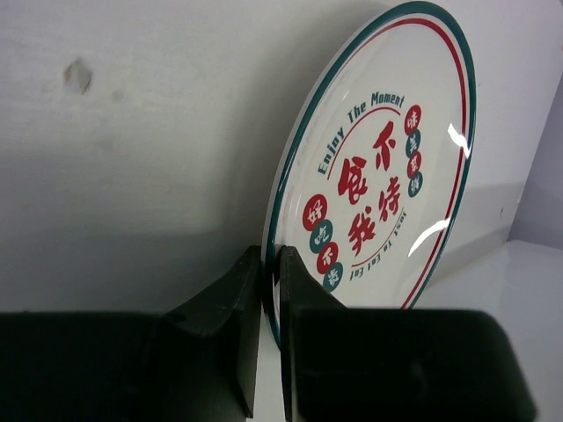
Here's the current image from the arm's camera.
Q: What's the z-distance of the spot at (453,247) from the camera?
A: around 34.8 cm
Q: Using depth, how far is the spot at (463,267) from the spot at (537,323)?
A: around 11.0 cm
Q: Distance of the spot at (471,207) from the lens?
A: around 35.0 cm
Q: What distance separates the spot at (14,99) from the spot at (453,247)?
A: around 36.2 cm
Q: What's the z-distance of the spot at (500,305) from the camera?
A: around 31.0 cm
